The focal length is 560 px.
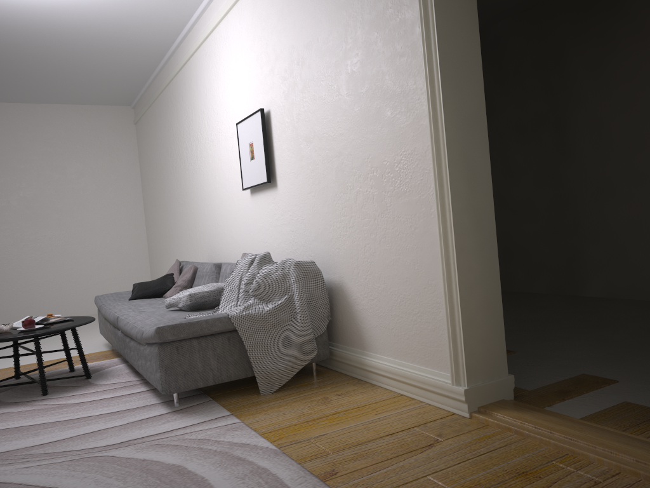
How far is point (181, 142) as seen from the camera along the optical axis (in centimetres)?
666

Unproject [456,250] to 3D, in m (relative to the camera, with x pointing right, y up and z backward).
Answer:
(0.51, -0.03, -2.63)

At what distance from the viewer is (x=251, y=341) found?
3.32 m

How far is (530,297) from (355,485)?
4701 millimetres

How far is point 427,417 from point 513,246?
448cm

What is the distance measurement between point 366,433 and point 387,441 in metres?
0.14

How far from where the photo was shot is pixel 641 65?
522cm

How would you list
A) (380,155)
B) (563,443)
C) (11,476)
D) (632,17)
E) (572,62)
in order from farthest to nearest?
(572,62) → (632,17) → (380,155) → (11,476) → (563,443)

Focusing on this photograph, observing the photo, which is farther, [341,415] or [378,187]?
[378,187]

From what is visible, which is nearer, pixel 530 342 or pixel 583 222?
pixel 530 342

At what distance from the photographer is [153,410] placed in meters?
3.20

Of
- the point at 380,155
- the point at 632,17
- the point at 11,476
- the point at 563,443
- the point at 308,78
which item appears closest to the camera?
the point at 563,443

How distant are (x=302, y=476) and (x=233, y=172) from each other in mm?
3518

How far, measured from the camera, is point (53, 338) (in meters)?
6.46

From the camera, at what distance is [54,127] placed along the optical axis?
8437 millimetres

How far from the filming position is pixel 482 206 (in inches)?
107

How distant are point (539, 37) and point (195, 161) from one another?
4.03 metres

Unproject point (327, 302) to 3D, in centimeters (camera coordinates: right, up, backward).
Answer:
(-13, -37, -365)

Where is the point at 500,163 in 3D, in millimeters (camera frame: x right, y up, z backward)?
(1863, 985, -6847)

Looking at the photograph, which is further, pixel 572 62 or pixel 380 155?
pixel 572 62

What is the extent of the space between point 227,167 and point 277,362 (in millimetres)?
2531

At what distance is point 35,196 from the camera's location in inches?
326

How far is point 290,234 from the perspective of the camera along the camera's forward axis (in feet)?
13.9
